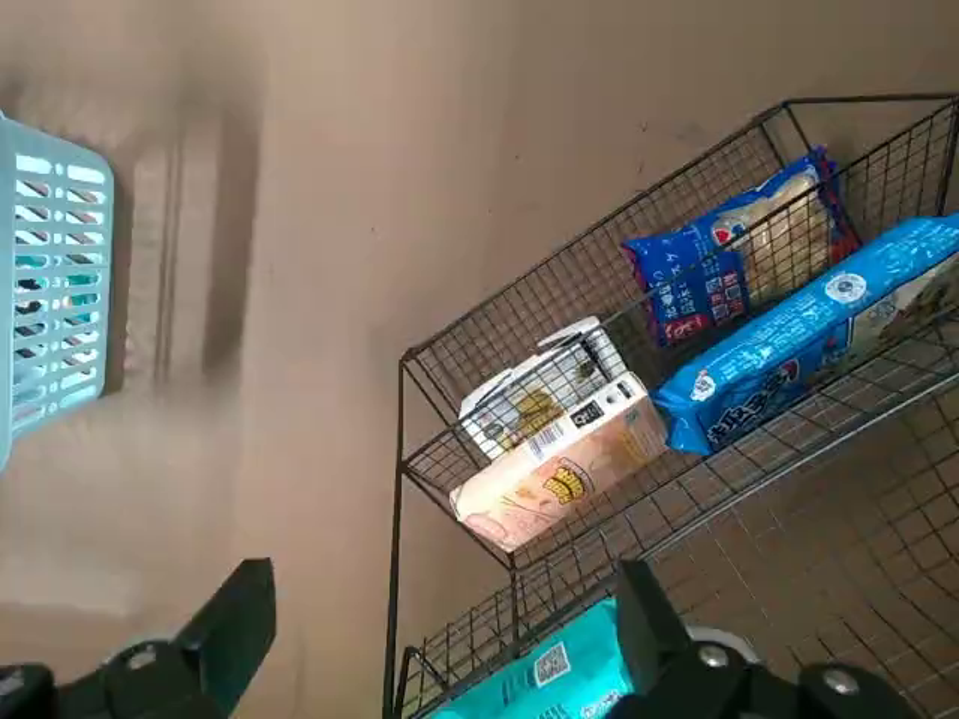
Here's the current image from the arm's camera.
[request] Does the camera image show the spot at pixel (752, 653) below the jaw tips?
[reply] Yes.
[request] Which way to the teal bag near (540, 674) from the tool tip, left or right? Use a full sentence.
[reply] The teal bag near (540, 674) is positioned to the gripper's right.
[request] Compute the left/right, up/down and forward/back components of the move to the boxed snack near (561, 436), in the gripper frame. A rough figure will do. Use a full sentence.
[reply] Move 6 centimeters to the right, 2 centimeters down and 23 centimeters forward.
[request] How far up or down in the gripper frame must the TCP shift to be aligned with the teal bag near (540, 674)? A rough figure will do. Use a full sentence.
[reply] To bring the jaws onto the teal bag near (540, 674) vertically in the wrist view, the gripper should travel 8 centimeters down.
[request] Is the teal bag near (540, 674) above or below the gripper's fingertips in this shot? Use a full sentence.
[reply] The teal bag near (540, 674) appears below the gripper's fingertips in the shot.
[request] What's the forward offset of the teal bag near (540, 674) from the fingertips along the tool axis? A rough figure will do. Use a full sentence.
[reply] Projected onto the approach axis, the distance from the fingertips to the teal bag near (540, 674) comes to 7 centimeters.
